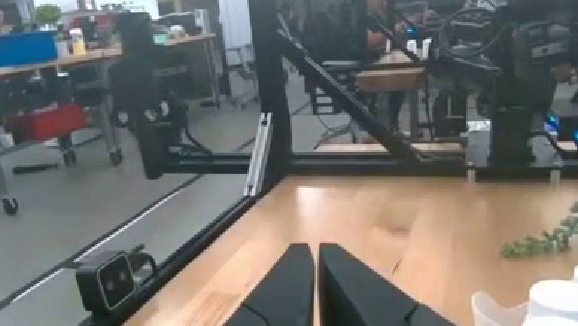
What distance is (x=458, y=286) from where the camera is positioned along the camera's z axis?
447mm

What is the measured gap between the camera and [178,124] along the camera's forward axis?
0.864 metres

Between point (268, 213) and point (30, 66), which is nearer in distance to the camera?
point (268, 213)

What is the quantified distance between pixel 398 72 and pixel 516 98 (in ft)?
4.341

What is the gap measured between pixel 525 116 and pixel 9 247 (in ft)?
9.291

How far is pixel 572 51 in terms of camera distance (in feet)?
1.717

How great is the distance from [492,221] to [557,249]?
92mm

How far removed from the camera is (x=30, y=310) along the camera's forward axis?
2.026 meters

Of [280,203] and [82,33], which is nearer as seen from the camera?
[280,203]

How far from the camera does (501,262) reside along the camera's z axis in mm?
477

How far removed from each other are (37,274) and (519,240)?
7.790ft

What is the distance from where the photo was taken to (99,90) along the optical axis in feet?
2.611

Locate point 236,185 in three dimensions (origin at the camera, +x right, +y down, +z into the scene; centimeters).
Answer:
(-9.3, 4.0, 84.6)

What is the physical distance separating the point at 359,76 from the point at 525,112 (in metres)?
1.333

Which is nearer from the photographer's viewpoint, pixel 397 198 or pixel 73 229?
pixel 397 198

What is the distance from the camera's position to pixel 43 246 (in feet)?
8.705

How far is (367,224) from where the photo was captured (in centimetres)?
60.3

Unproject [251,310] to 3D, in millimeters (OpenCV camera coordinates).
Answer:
(-6, 22, 72)

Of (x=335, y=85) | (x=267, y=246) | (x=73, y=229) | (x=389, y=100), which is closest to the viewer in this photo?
(x=267, y=246)

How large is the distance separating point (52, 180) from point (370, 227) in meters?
3.981

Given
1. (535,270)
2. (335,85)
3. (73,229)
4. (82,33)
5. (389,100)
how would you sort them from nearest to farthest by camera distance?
(535,270), (335,85), (389,100), (73,229), (82,33)

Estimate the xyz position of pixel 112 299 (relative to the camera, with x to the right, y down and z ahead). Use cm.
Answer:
(-16.6, 12.9, 44.2)

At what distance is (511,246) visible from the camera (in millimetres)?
496
